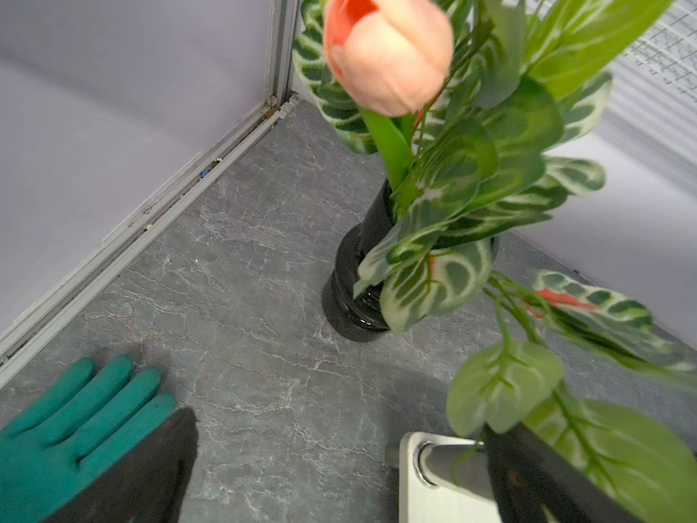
Q1. how far should the hand go to the side and up or down to be in front of the plant located at (454,181)
Answer in millimetres.
A1. right by 43 mm and up by 64 mm

Q2. how far should the hand go to the side and up or down to be in front of the teal glove located at (47,443)
Answer in millimetres.
A2. left by 209 mm and down by 121 mm

Q3. How far does the plant located at (454,181) lie from the point of view of this shot? Answer in millimetres.
A3. 104 mm

Q4. Ignoring left-right and up-down, how far ahead of the fingers along the tool axis is the teal glove located at (47,443)? Answer in millimetres.
A4. 71 mm

